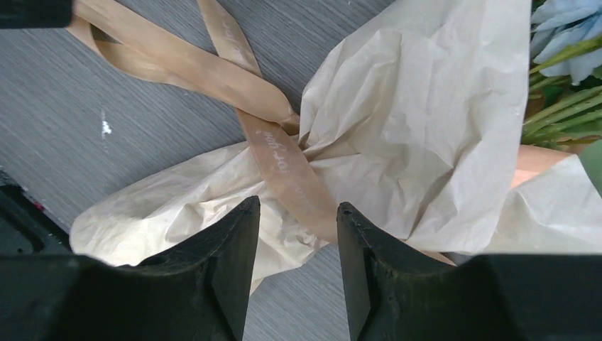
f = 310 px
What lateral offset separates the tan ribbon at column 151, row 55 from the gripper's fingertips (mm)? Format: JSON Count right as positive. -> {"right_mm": -115}
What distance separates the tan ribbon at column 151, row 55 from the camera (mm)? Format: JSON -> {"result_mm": 237}
